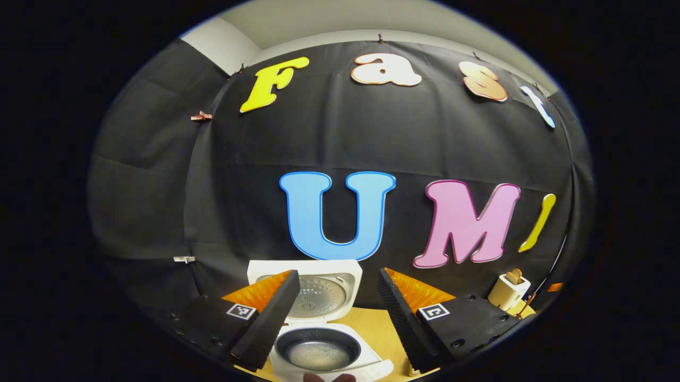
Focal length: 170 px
Give me the depth of the spot at pixel <439, 110>. (in m)
0.387m

Guess how far the spot at pixel <298, 241> is from the lens. (in m)
0.521m

Is the spot at pixel <279, 142> more than 0.3m from where the picture was taken?
Yep

What's the straight distance from the spot at pixel <274, 181> over to the spot at pixel <441, 176>? (in m)
0.506m

